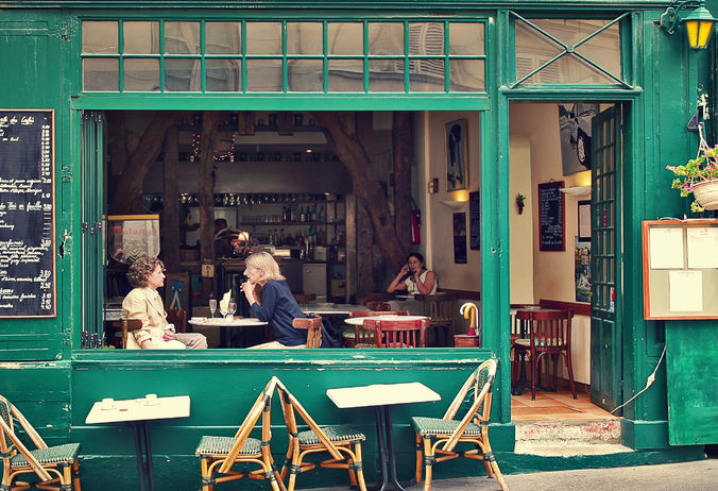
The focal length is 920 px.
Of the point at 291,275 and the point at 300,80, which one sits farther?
the point at 291,275

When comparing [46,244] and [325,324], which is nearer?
[46,244]

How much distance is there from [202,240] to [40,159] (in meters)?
6.57

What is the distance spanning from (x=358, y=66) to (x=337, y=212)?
8.33 metres

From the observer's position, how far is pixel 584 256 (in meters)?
9.39

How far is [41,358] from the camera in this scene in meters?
6.74

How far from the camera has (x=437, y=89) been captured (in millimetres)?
6951

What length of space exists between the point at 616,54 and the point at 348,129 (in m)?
5.99

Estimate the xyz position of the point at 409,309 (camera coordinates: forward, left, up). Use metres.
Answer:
(11.09, -0.61, -0.78)

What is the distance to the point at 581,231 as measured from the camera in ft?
31.2

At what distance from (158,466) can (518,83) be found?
387 centimetres

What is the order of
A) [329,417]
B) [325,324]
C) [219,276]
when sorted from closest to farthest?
[329,417] → [325,324] → [219,276]

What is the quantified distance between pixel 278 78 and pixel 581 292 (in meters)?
4.21

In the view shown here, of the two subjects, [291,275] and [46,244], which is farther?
[291,275]

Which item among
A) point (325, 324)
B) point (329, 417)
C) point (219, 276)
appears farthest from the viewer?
point (219, 276)

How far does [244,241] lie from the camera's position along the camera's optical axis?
13.3m

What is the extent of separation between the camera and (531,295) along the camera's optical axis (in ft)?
34.6

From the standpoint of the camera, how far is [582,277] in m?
9.42

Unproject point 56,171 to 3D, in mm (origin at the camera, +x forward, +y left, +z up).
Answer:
(6774, 2202, 539)

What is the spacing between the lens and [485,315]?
6885 mm

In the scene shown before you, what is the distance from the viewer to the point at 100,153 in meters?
6.95

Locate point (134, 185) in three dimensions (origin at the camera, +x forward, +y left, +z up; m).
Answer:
(12.55, 3.04, 0.81)

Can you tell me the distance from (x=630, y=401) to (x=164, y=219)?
334 inches
